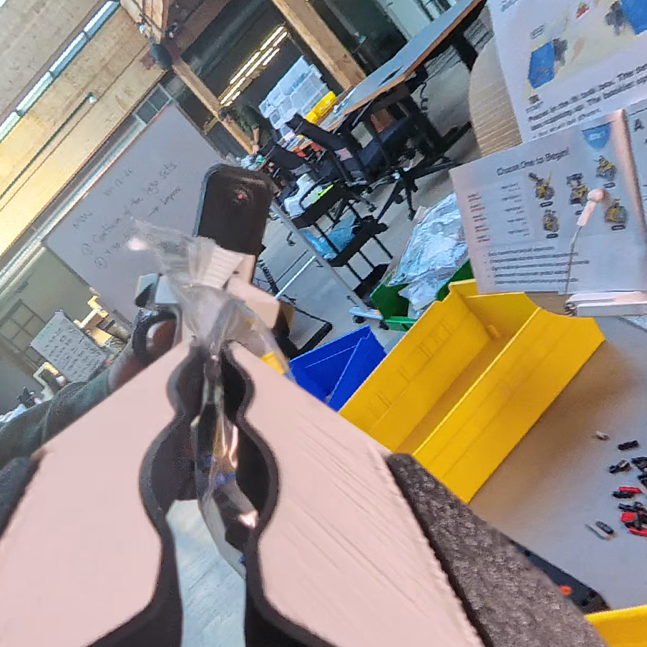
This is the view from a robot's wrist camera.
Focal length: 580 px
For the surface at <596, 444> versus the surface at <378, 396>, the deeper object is the surface at <378, 396>.
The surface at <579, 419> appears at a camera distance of 662 mm.
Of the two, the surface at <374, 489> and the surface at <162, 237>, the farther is the surface at <162, 237>.
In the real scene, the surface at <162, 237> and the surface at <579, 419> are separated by 605 mm, point to point.
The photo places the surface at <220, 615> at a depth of 2033 mm.
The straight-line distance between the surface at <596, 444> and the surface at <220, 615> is 1852 mm.
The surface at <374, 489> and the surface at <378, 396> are 755 mm apart.
